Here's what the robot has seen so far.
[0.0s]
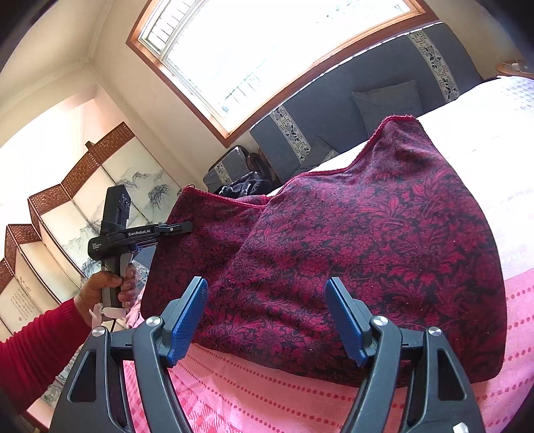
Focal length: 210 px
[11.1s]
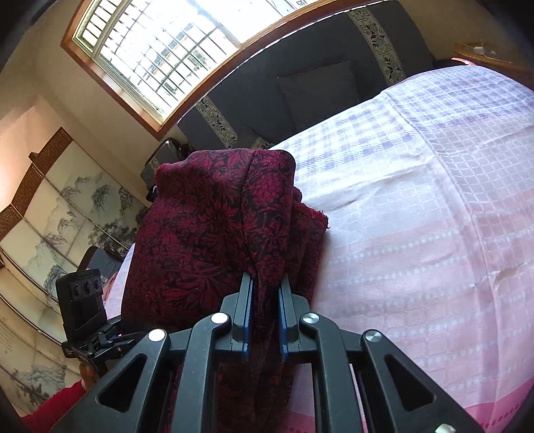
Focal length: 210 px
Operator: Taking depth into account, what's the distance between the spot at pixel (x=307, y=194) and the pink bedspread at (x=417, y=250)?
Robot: 0.133m
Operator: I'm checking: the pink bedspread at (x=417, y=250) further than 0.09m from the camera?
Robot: Yes
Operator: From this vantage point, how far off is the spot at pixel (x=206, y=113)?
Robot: 1.116m
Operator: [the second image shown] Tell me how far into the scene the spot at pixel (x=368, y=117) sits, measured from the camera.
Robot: 0.234m
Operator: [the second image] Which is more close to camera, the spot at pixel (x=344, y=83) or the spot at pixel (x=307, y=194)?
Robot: The spot at pixel (x=307, y=194)
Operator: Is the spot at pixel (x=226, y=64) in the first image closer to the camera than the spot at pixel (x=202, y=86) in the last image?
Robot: No
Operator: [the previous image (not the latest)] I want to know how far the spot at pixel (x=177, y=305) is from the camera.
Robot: 0.087m
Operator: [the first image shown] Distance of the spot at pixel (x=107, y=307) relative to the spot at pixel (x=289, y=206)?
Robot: 0.321m
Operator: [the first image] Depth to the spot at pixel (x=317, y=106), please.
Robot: 1.012m
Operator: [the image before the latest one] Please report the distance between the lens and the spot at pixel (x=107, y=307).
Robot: 0.237m
